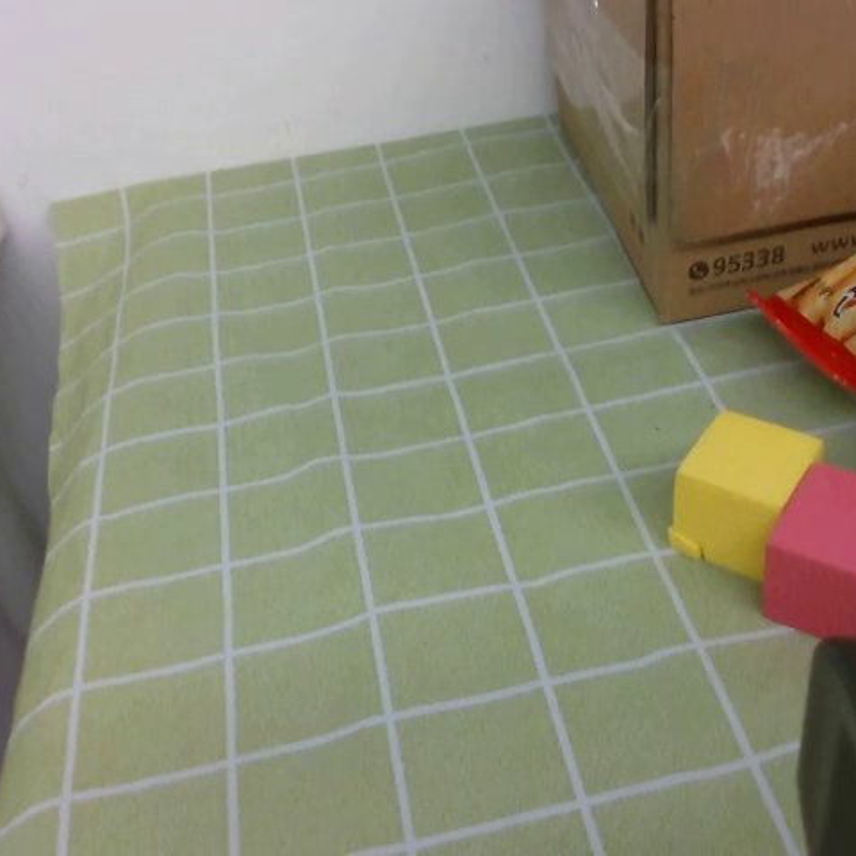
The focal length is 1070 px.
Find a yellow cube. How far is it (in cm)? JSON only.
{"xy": [746, 493], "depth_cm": 33.3}
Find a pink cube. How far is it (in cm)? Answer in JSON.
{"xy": [846, 551], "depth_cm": 31.1}
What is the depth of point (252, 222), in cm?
57.3
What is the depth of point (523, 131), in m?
0.617
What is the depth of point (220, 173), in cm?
62.0
